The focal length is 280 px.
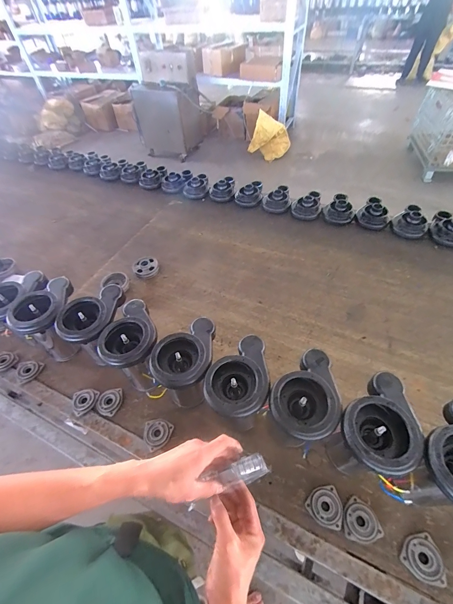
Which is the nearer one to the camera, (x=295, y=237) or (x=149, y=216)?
(x=295, y=237)

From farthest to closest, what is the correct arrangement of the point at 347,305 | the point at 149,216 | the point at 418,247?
1. the point at 149,216
2. the point at 418,247
3. the point at 347,305

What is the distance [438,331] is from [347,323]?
24.7cm

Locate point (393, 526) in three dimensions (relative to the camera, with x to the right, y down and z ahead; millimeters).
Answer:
(317, 426, 525)

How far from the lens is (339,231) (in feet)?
3.583

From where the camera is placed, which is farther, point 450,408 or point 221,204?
point 221,204

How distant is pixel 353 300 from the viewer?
2.867 feet

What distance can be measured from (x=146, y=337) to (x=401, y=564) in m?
0.628

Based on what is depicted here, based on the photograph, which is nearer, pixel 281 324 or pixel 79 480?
pixel 79 480

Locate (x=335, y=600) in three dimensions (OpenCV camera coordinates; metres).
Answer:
(0.184, 0.503, 0.467)

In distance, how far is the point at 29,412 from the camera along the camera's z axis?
698 mm

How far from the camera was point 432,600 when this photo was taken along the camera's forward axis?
0.459 m

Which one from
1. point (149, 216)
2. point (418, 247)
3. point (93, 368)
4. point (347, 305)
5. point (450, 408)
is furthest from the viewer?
point (149, 216)

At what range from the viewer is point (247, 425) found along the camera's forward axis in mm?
639

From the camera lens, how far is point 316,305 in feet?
2.856

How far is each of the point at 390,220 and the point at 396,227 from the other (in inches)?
2.04

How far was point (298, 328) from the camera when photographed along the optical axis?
816 millimetres

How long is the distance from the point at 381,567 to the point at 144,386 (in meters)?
0.593

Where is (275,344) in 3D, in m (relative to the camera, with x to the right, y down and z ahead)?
(0.140, 0.120, 0.784)

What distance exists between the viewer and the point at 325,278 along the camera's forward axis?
94.8 centimetres

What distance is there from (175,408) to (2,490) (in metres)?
0.376

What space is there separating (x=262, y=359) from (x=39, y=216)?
125.1 centimetres

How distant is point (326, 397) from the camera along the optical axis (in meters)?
0.491
